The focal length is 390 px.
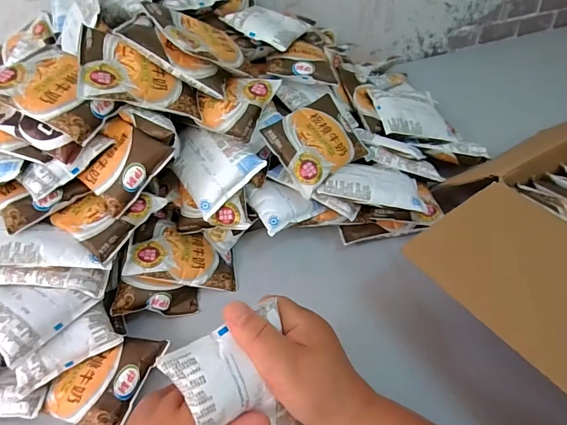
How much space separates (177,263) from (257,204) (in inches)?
4.68

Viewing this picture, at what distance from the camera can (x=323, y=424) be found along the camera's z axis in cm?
26.8

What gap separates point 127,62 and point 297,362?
350mm

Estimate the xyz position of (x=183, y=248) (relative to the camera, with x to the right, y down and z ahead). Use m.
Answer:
(-0.117, 0.042, 0.460)

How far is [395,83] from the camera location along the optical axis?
775 mm

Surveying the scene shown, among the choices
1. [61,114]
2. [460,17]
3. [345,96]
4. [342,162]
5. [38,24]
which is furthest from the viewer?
[460,17]

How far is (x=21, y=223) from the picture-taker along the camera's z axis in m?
0.39

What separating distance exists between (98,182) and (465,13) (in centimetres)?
89.6

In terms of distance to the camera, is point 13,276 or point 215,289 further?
point 215,289

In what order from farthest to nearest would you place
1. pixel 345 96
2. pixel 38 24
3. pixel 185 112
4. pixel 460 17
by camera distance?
pixel 460 17
pixel 38 24
pixel 345 96
pixel 185 112

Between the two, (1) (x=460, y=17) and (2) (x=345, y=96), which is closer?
(2) (x=345, y=96)

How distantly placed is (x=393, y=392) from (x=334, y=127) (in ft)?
1.02

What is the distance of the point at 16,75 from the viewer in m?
0.39

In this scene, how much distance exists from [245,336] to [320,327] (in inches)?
2.49

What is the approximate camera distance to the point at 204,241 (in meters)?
0.49

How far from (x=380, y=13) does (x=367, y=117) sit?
41.3 cm

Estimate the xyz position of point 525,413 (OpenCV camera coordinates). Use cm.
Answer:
(20.3, 16.8, 32.7)

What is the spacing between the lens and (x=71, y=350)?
0.38m

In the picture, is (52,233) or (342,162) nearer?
(52,233)

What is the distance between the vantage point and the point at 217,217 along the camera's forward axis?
46.9cm

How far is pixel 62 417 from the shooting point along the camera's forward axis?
1.194 feet

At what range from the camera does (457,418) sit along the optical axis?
364 millimetres

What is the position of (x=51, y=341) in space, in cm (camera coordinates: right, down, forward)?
(-22.2, 12.3, 37.4)
